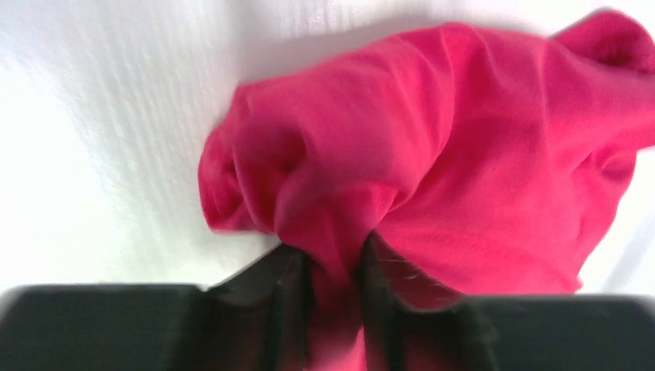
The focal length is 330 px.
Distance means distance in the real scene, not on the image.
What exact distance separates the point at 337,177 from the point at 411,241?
0.201ft

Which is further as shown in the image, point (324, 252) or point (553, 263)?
point (553, 263)

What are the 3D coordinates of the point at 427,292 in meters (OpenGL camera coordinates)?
(0.021, -0.023, -0.073)

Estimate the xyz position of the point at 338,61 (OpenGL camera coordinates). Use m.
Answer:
(0.002, 0.045, -0.122)

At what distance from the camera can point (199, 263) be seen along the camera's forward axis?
14.2cm

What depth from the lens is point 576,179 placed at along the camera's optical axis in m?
0.185

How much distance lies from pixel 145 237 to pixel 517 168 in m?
0.166

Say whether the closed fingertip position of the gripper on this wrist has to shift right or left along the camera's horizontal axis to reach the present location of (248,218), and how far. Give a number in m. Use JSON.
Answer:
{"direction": "left", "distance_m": 0.032}

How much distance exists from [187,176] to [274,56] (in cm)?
5.4

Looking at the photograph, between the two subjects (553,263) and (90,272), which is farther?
(553,263)

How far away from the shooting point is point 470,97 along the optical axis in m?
0.146

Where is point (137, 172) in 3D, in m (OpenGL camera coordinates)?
(-0.069, 0.004, -0.116)

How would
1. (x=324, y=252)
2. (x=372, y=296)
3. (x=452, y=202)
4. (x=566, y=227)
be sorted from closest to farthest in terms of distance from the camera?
(x=372, y=296) → (x=324, y=252) → (x=452, y=202) → (x=566, y=227)

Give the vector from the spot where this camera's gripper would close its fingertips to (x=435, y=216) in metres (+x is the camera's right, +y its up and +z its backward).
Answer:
(0.048, 0.005, -0.007)

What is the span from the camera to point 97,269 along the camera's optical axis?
126 millimetres

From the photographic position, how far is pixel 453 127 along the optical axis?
14.9 centimetres

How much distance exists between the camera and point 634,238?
298 millimetres

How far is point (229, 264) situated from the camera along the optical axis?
0.148 meters

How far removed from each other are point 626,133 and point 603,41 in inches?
1.94

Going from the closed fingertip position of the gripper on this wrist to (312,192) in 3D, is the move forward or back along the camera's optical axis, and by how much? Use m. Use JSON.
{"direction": "back", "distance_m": 0.034}

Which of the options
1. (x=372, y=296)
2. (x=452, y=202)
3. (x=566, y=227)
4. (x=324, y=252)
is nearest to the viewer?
(x=372, y=296)

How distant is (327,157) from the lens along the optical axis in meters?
0.114

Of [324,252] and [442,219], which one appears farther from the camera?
[442,219]

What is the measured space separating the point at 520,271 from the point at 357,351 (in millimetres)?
116

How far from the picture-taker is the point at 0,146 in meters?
0.098

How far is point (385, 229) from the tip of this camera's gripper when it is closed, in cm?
2.4

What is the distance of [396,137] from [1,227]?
136mm
